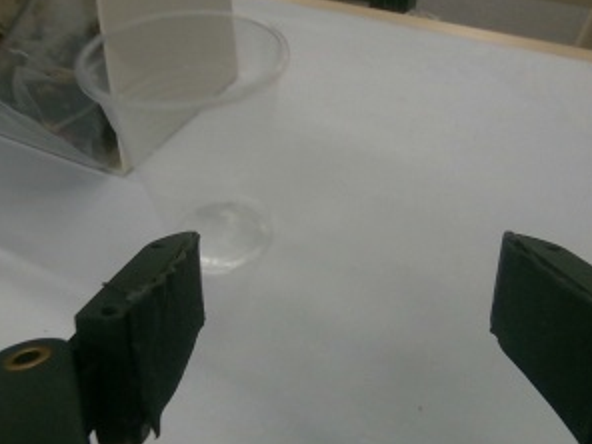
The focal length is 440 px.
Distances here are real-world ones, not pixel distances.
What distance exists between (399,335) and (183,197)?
0.10 meters

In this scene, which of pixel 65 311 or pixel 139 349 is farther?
pixel 65 311

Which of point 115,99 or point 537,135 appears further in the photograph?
point 537,135

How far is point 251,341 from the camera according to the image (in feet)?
0.58

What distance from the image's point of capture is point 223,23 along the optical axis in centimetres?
17.1

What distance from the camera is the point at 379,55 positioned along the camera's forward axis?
0.34 meters

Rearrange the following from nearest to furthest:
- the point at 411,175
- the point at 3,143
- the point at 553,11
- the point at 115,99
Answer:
the point at 115,99, the point at 411,175, the point at 3,143, the point at 553,11

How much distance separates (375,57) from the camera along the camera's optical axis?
0.34 m

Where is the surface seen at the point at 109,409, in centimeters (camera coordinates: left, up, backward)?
(2.9, -2.9, -6.8)

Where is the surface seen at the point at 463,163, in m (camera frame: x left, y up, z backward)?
(-0.098, 0.035, -0.253)

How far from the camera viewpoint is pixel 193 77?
0.18m

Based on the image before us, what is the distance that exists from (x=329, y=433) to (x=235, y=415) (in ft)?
0.11

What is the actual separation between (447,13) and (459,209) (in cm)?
208.9

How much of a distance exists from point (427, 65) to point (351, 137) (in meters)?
0.12

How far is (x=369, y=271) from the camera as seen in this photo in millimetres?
201

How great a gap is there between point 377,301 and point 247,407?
70 mm

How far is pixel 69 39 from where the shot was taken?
19.9cm

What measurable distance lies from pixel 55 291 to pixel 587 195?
0.28 metres

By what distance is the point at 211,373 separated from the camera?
0.17 m

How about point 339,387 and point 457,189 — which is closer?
point 339,387

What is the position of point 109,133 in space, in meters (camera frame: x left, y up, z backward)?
(0.099, 0.047, -0.234)

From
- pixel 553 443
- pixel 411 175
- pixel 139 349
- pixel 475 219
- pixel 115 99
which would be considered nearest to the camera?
pixel 139 349

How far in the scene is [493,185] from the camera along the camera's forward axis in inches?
9.48
